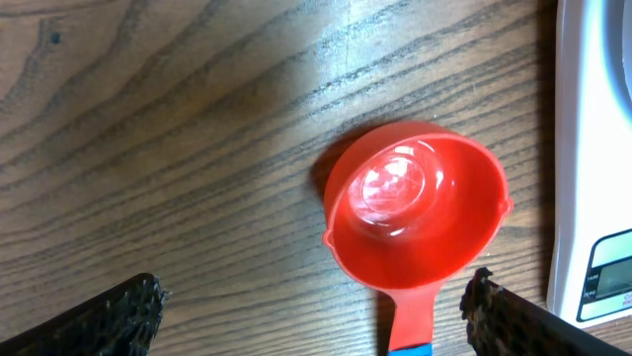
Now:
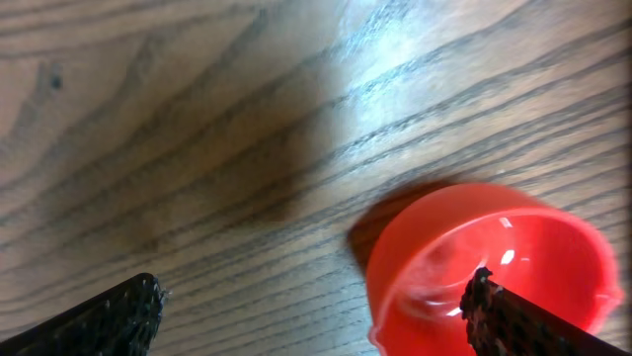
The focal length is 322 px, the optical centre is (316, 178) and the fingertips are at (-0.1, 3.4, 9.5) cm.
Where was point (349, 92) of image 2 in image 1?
[307, 48]
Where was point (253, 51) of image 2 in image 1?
[225, 12]
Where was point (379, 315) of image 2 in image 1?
[330, 220]
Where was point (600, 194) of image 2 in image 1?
[516, 135]
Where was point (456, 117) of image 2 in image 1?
[397, 69]
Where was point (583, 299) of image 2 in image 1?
[490, 209]
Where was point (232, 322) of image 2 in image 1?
[216, 246]
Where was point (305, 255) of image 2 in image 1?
[276, 188]
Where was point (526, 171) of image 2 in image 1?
[455, 116]
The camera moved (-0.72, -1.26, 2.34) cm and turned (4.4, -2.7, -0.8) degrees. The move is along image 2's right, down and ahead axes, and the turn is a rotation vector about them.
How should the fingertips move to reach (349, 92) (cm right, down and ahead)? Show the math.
In image 1: (307, 48)
Lens distortion: small
With the camera's turn undone = (307, 48) rotated by (-4.4, 2.7, 0.8) degrees = (324, 76)
Shift in x = 324 - 349 = -25 px
Pixels from centre = 324 - 316 = 8 px
Depth = (focal length * move right - pixels from centre * move ahead) / shift = (322 * (-0.72) - 8 * 2.34) / (-25) = (-231.84 - 18.72) / (-25) = -250.56 / (-25) = 10.0 cm
Right of the camera = (x - centre x) * depth / focal length = (349 - 316) * 10.0 / 322 = 1.0 cm
Down from the camera = (y - centre y) * depth / focal length = (92 - 178) * 10.0 / 322 = -2.7 cm
From the fingertips = (right, down, depth) - fingertips = (1.0, -2.7, 10.0) - (-0.1, 3.4, 9.5) = (1.1, -6.1, 0.5) cm
Between the fingers? no
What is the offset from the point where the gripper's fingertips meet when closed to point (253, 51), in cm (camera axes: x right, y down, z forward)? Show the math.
In image 1: (225, 12)
Lens distortion: small
With the camera's turn undone = (225, 12) rotated by (-4.4, 2.7, 0.8) degrees = (246, 43)
Shift in y = 43 - 51 = -8 px, too small to triangulate
Estimated depth ≈ 9.6 cm
Right of the camera = (x - centre x) * depth / focal length = (253 - 316) * 9.6 / 322 = -1.9 cm
Down from the camera = (y - centre y) * depth / focal length = (51 - 178) * 9.6 / 322 = -3.8 cm
From the fingertips = (right, down, depth) - fingertips = (-1.9, -3.8, 9.6) - (-0.1, 3.4, 9.5) = (-1.8, -7.2, 0.1) cm
Between the fingers? no
